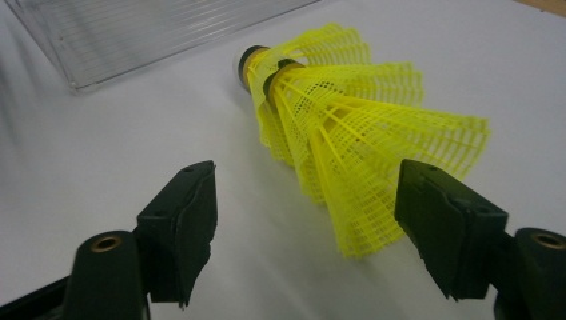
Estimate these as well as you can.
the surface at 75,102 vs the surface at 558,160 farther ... surface at 75,102
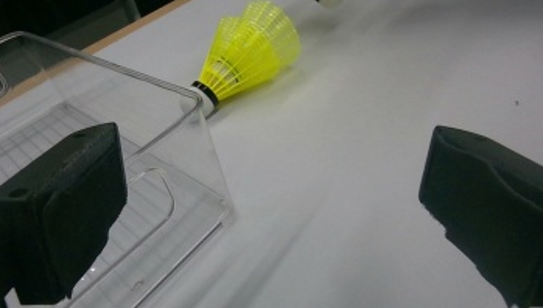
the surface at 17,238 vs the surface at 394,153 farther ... surface at 394,153
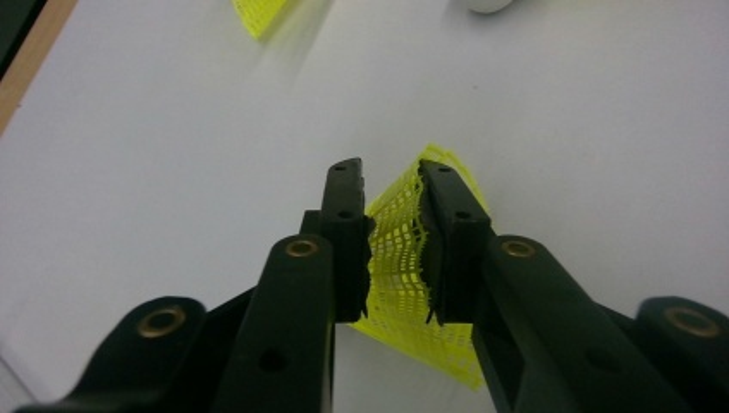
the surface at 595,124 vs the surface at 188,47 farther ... surface at 188,47
